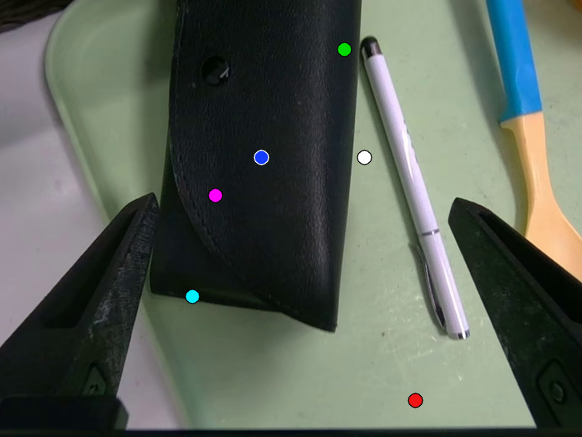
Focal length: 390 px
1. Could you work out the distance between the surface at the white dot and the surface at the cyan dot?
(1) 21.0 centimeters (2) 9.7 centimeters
2
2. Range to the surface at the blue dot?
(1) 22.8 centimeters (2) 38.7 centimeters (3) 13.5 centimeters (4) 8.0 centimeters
3
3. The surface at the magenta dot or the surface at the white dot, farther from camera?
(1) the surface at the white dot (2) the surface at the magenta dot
1
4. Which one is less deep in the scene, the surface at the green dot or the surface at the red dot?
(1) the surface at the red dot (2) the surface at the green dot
2
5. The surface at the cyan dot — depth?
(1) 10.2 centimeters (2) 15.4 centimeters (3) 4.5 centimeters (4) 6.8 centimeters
2
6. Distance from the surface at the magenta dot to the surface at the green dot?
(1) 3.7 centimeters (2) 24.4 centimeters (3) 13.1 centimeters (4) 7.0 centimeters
4
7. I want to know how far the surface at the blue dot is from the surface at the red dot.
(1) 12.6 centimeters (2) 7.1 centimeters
1
